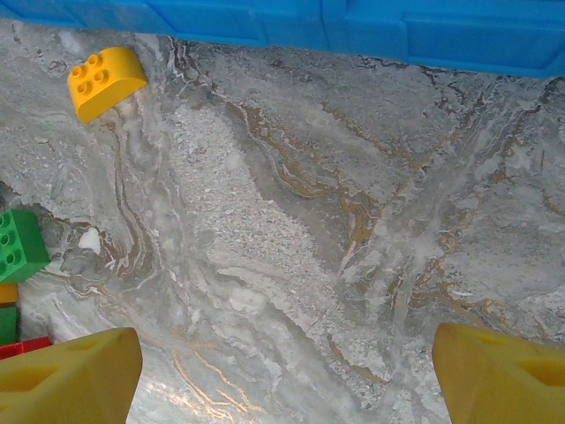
The rounded yellow brick near [106, 81], length end to end?
A: 10.3 centimeters
B: 5.9 centimeters
C: 18.0 centimeters

B

closer to camera: the green brick near [18, 246] or the bright blue three-compartment plastic bin?
A: the green brick
B: the bright blue three-compartment plastic bin

B

